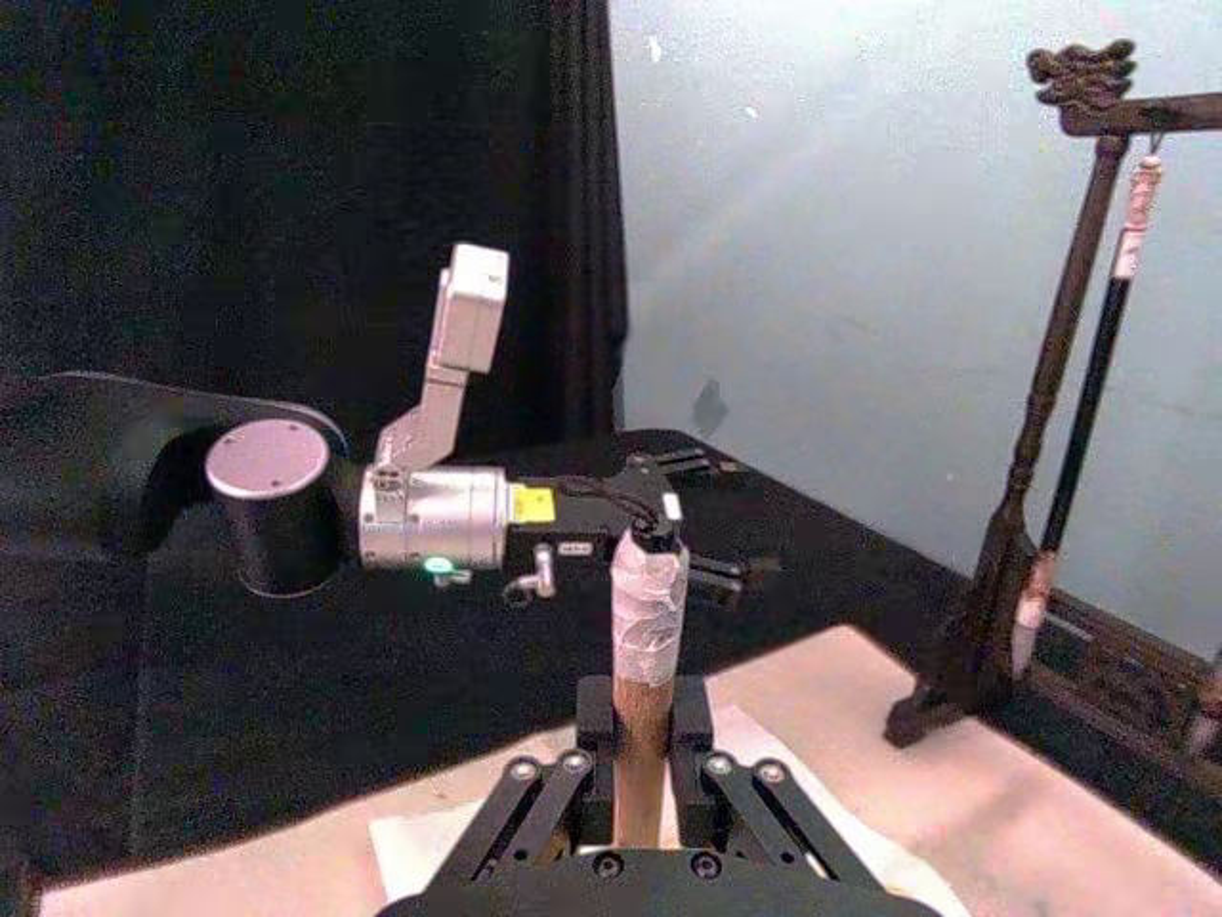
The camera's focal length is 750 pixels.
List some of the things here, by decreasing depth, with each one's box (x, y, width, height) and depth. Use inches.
1. black curtain: [0, 0, 626, 875], 33.9 in
2. white paper sheet: [369, 705, 601, 212], 14.2 in

